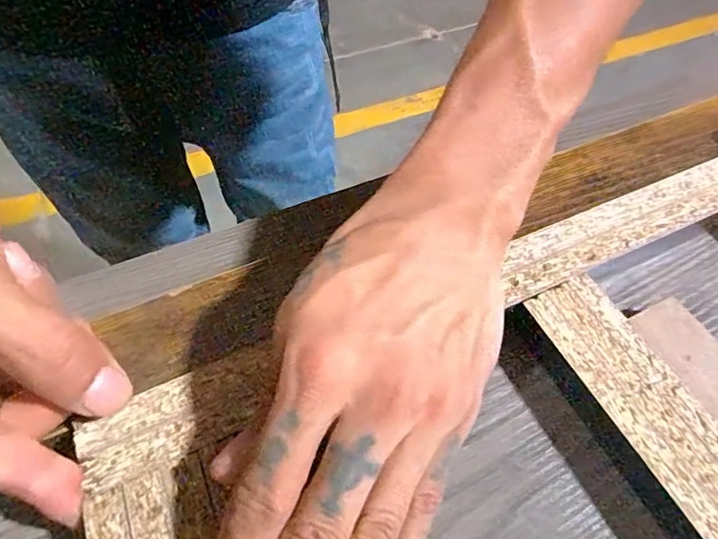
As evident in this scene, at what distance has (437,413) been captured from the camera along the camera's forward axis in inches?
6.49

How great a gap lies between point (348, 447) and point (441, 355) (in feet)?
0.14

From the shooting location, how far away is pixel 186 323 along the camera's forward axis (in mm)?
220

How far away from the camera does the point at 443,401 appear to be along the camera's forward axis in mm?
165

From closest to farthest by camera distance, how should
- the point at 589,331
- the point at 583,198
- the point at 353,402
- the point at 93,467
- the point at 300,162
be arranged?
1. the point at 353,402
2. the point at 93,467
3. the point at 589,331
4. the point at 583,198
5. the point at 300,162

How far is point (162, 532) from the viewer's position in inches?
6.59

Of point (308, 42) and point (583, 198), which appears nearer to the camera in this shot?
point (583, 198)

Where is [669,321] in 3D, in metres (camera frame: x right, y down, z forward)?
(0.138, 0.023, 0.212)

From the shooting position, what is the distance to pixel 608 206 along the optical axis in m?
0.25

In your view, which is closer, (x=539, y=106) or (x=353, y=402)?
(x=353, y=402)

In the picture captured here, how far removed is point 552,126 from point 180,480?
19.2 centimetres

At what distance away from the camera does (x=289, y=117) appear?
52.9 cm

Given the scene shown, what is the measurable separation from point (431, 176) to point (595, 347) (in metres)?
0.10

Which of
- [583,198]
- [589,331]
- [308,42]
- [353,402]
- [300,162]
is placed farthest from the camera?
[300,162]

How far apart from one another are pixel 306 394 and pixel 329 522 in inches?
1.45

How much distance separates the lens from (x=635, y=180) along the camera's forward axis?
268 millimetres

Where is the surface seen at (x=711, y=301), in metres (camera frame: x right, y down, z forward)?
(0.174, 0.016, 0.234)

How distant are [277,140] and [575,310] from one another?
404mm

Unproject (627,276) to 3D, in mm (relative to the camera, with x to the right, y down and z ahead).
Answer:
(137, 4, 245)

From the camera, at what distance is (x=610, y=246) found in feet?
0.77

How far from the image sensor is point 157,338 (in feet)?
0.71

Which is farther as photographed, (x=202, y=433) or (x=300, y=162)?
(x=300, y=162)

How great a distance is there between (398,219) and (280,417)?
3.13 inches
